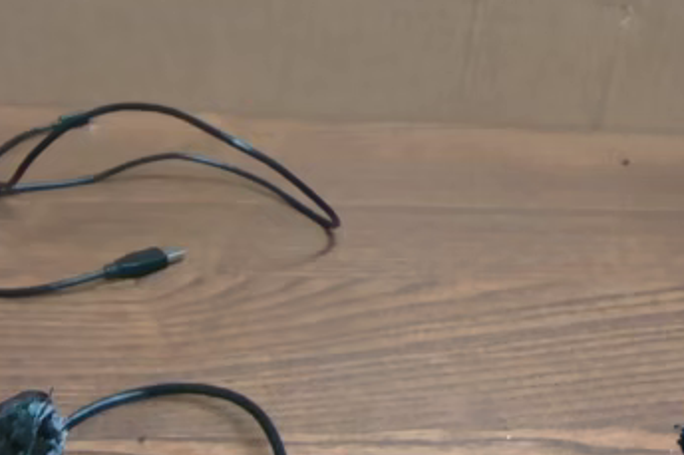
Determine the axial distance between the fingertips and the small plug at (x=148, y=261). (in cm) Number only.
26.2
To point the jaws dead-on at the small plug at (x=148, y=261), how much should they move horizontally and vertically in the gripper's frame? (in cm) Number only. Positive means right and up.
(-14.0, -13.0)
